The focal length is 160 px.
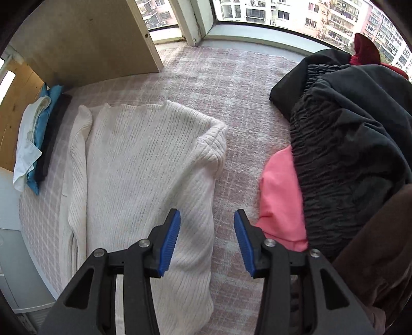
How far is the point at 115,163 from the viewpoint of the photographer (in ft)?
0.596

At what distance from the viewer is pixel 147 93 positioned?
0.629 ft

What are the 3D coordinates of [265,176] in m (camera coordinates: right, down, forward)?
(0.050, 0.004, 0.130)

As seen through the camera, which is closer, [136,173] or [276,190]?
[276,190]

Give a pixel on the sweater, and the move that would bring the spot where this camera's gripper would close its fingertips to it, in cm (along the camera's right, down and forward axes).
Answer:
(144, 167), offset (-7.1, -4.1, 4.0)

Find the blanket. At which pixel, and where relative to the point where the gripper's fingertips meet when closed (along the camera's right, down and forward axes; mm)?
(232, 85), offset (28, -136, 32)

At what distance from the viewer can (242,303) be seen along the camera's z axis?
11.4cm

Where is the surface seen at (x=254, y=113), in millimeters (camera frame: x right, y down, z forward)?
(49, -60, 149)

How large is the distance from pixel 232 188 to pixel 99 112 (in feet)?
0.815

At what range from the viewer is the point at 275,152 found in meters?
0.137

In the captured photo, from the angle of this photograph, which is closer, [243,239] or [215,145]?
[243,239]

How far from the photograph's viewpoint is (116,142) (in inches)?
7.38

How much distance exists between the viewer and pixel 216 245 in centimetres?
13.4

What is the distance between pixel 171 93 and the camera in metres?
0.180

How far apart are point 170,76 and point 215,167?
14.9 cm

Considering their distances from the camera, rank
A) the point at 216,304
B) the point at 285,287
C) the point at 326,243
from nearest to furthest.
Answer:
the point at 285,287, the point at 326,243, the point at 216,304

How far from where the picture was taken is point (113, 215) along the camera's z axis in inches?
6.52

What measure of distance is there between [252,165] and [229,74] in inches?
4.56

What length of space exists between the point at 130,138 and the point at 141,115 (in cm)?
3.3
